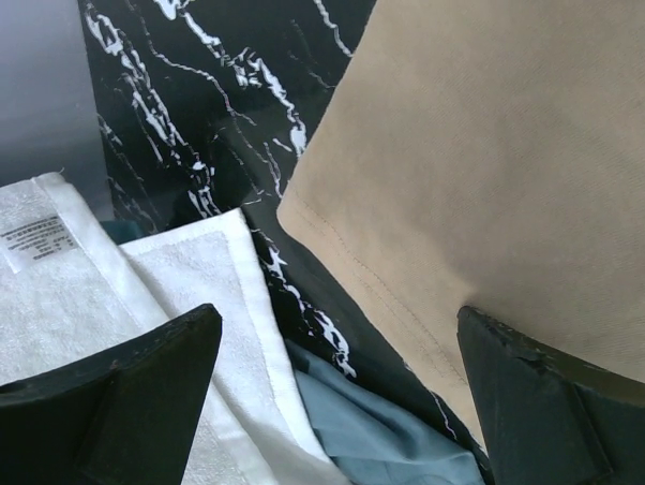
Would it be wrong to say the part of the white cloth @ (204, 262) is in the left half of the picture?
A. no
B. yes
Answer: A. no
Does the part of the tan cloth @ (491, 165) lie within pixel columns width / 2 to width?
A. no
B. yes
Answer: B. yes
